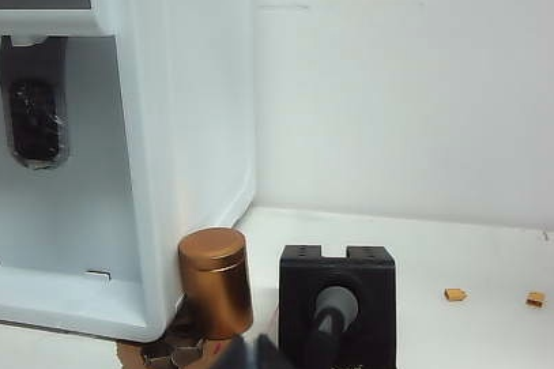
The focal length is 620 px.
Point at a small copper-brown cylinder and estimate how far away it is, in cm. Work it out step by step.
Pixel: (211, 252)
Edges: (209, 229), (221, 337)
Size in the image = sqrt((221 - 209)^2 + (337 - 229)^2) = 109 px
Real size ≈ 7.5 cm
Distance = focal length * real size / size in the image = 620 * 7.5 / 109 = 42.7 cm
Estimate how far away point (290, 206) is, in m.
0.628
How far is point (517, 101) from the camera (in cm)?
53.1
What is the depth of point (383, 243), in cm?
55.3
